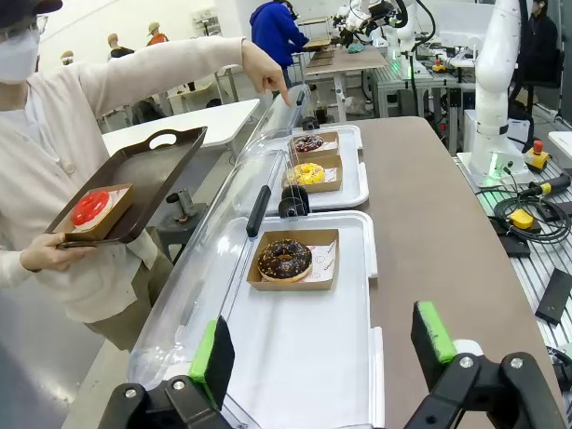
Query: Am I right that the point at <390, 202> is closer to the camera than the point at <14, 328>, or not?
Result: yep
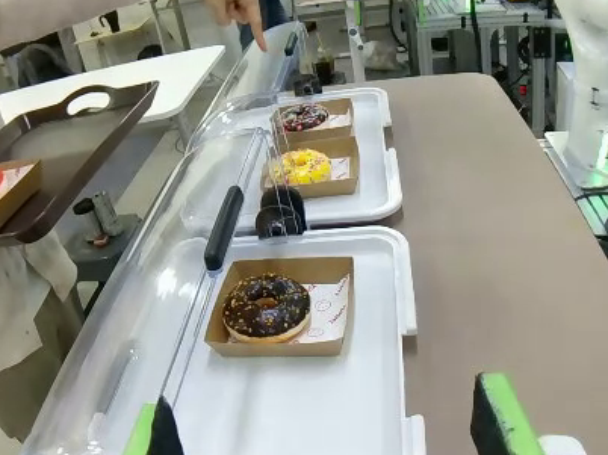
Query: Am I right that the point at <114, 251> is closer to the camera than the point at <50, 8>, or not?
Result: nope
